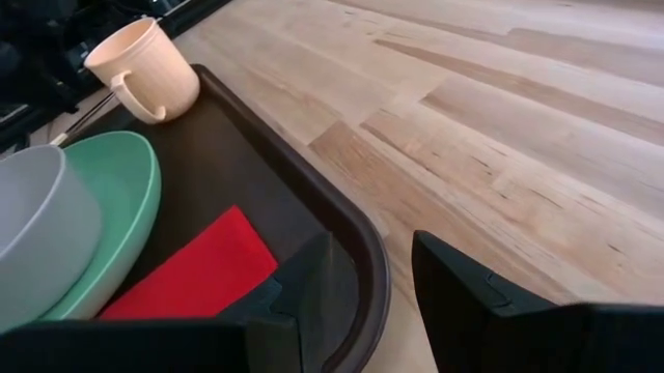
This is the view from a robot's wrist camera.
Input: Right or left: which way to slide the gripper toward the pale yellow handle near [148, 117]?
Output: left
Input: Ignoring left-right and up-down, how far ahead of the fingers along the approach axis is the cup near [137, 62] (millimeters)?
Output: 263mm
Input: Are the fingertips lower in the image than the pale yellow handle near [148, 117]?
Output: yes
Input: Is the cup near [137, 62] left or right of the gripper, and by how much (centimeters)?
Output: left: 21.5cm
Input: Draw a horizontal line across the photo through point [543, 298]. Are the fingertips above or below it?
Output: above
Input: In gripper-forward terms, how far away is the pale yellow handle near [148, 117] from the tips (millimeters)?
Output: 264mm
